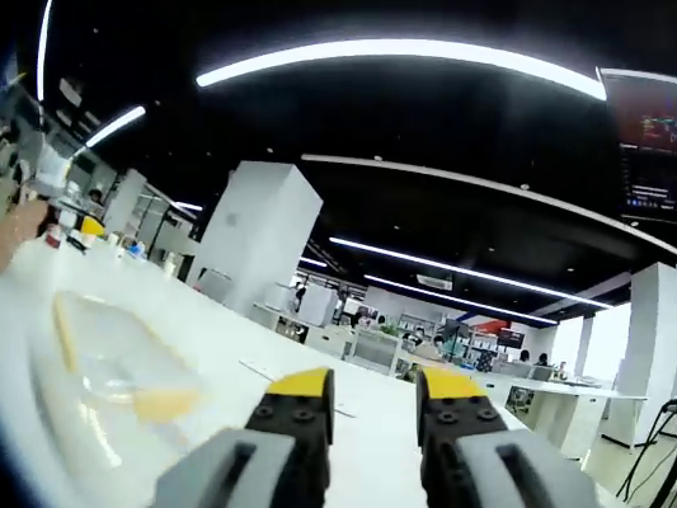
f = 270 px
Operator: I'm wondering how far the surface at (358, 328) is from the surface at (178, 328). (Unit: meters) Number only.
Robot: 2.024
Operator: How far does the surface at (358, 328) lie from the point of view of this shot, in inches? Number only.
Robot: 96.1
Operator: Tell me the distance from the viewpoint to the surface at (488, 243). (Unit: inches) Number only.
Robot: 140.4
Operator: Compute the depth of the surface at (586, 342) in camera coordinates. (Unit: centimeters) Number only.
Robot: 367.8
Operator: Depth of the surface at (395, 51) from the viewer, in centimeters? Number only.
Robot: 138.8
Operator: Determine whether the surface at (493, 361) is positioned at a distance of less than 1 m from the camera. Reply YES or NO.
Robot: NO
